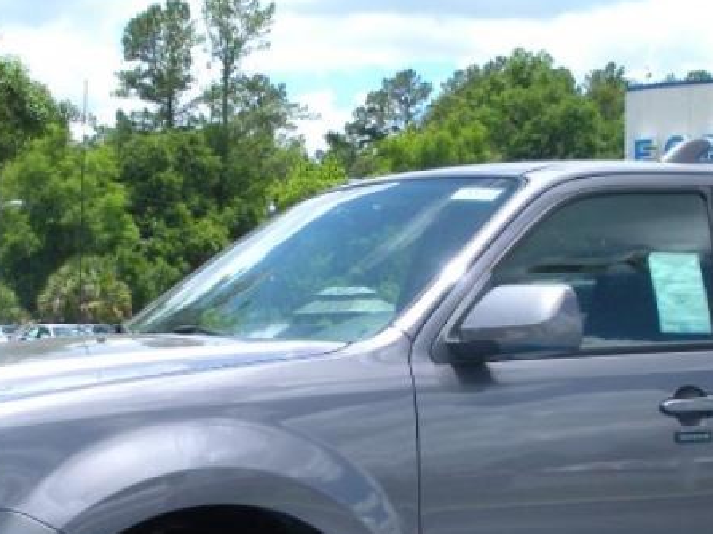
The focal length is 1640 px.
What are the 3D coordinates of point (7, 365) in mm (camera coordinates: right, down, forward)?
(-867, 246, 4085)

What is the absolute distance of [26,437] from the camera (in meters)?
3.66

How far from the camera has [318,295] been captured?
183 inches

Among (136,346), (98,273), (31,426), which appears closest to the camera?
(31,426)

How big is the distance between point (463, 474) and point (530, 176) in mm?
988

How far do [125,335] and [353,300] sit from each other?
744 mm

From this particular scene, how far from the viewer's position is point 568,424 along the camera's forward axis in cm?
435

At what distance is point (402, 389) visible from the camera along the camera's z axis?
13.6 ft

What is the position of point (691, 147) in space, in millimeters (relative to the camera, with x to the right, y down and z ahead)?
(1082, -386, 5298)

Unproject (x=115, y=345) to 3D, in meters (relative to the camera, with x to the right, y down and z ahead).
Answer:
(-0.66, 0.21, 4.49)

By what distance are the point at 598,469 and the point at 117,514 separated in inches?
53.8

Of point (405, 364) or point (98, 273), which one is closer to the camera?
point (405, 364)

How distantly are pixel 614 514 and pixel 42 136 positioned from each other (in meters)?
17.7

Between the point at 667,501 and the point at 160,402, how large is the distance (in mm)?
1490

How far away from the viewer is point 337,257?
4.79m

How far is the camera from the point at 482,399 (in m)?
4.24

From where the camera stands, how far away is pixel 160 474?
374 centimetres

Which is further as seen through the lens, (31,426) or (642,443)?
(642,443)

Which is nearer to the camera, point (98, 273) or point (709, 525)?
point (709, 525)

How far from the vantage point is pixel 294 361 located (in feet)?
13.5

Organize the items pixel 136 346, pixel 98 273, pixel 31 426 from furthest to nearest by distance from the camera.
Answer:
pixel 98 273 > pixel 136 346 > pixel 31 426

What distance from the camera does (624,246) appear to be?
15.6ft

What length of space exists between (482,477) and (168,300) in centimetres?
147
